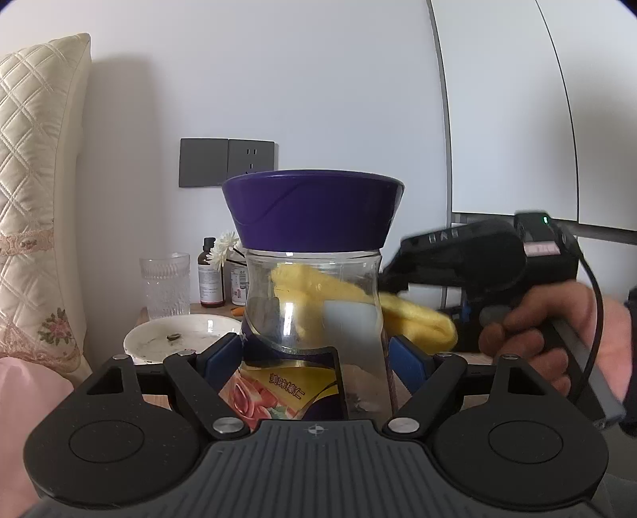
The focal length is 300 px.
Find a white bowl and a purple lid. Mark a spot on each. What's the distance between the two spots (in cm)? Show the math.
White bowl: at (147, 342), depth ≈ 28.8 cm
Purple lid: at (301, 209), depth ≈ 11.9 cm
Gap across the image ≈ 21.5 cm
Depth gap = 28.8 - 11.9 = 16.9 cm
Straight-line distance = √(gap across the image² + depth gap²) = √(21.5² + 16.9²) = 27.3 cm
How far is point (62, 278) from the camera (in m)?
0.30
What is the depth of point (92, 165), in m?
0.38
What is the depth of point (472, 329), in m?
0.21
